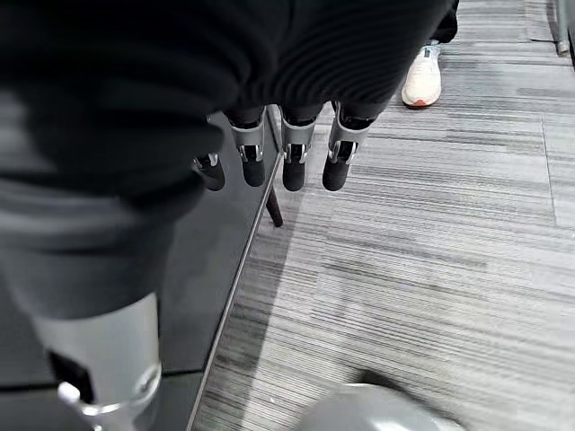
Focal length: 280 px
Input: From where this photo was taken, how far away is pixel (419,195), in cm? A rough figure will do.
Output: 68 cm.
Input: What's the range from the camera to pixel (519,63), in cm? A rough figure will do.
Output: 79 cm.
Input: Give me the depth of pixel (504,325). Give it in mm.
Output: 519 mm.
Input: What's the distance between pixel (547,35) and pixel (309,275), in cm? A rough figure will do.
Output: 102 cm.
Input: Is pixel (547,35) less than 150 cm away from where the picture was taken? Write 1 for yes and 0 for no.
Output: 1
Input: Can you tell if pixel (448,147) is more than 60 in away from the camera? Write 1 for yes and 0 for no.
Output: 0
